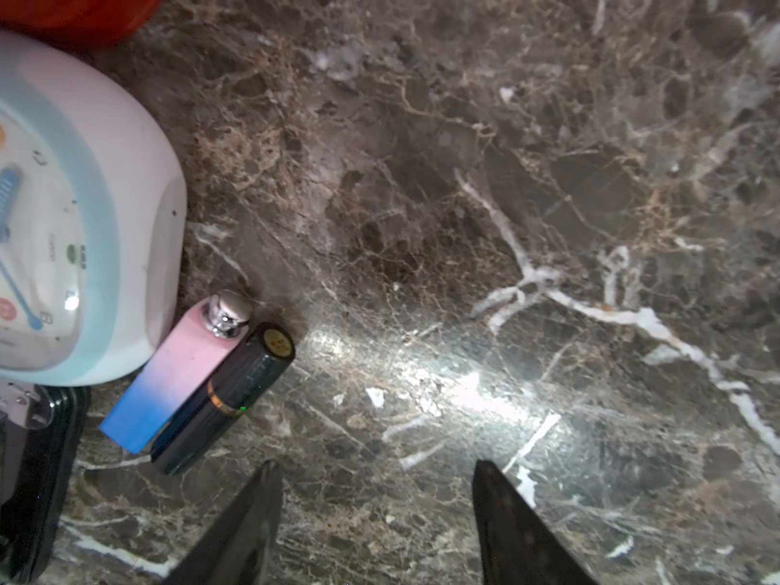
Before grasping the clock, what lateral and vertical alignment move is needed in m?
left: 0.090 and up: 0.070
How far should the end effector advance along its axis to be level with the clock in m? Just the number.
0.031
